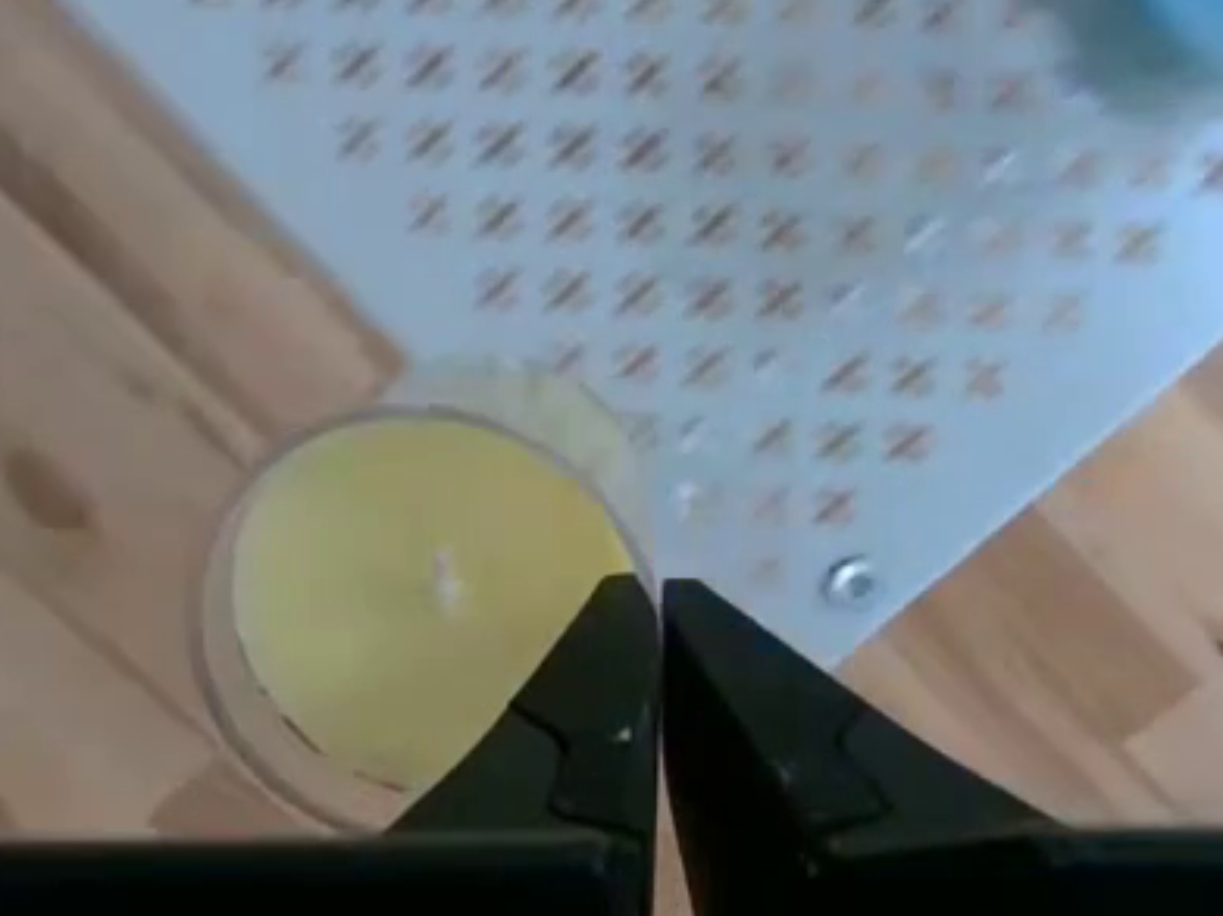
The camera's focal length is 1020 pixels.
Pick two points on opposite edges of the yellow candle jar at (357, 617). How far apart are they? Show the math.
True span ≈ 7.5 cm
Opposite edges: (232, 743), (583, 391)
Apparent span = √((583 − 232)² + (743 − 391)²) = 497 px
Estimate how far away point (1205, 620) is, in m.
0.336
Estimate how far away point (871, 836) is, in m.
0.057
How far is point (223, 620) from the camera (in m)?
0.130
